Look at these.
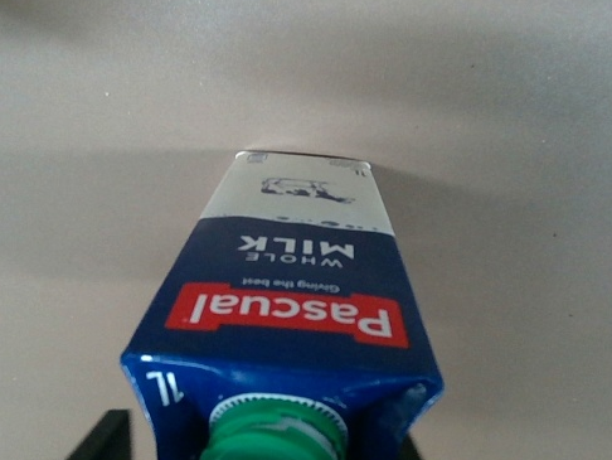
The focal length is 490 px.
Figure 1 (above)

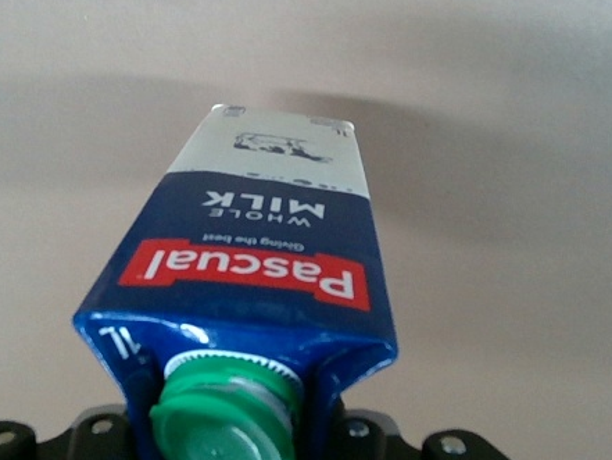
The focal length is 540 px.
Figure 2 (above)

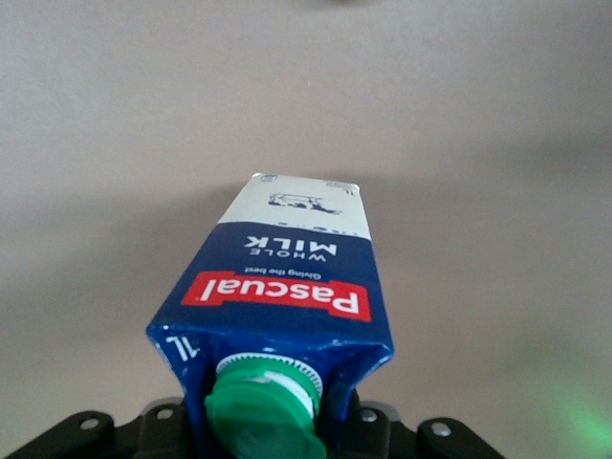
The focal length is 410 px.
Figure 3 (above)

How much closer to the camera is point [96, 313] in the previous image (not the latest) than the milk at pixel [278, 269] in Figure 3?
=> 1.0 inches.
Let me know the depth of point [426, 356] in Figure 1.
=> 4.5 inches.
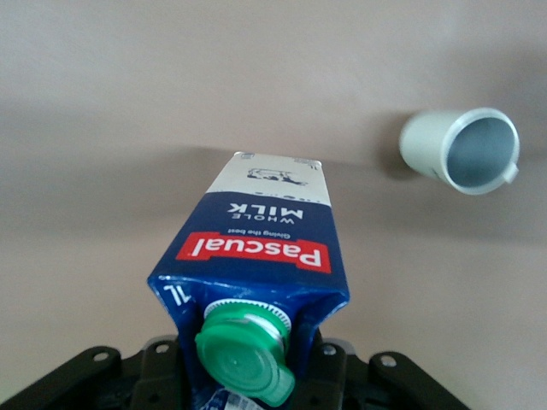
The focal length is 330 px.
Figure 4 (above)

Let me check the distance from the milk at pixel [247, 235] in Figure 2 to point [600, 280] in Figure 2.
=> 16.3 inches.
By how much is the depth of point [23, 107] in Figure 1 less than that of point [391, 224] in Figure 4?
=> 6.7 inches.
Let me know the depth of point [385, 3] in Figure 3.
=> 12.7 inches.
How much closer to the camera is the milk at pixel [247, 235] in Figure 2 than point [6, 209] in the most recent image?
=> 9.2 inches.
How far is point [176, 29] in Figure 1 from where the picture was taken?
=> 10.1 inches.
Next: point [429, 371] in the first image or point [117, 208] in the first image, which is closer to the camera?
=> Point [429, 371] in the first image.
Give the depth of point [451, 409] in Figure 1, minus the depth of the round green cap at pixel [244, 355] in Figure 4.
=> 9.5 inches.
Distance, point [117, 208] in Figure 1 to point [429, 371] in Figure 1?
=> 9.4 inches.
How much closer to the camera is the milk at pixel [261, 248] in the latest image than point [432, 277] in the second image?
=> 13.4 inches.
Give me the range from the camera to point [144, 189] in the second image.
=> 17.3 inches.
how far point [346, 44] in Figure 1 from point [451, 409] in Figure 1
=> 10.0 inches.
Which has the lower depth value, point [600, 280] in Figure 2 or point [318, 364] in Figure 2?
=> Point [318, 364] in Figure 2.
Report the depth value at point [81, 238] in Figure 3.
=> 14.3 inches.
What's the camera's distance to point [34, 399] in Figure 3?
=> 16.1 inches.
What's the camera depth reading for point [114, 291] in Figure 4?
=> 16.8 inches.
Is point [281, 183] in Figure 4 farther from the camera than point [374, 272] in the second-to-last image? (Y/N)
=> Y.
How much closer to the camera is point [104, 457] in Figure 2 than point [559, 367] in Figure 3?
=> 12.9 inches.
